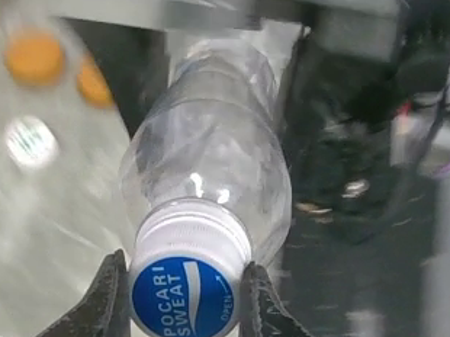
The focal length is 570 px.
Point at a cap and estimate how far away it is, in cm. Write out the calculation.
Pixel: (190, 256)
Opposite edges: (133, 260), (237, 284)
Size in pixels = sqrt((237 - 133)^2 + (284 - 260)^2) = 107 px
Physical size ≈ 2.5 cm
Distance = focal length * physical size / size in pixels = 570 * 2.5 / 107 = 13.3 cm
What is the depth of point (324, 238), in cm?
40.6
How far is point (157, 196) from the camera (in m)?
0.161
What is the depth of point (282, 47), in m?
0.461
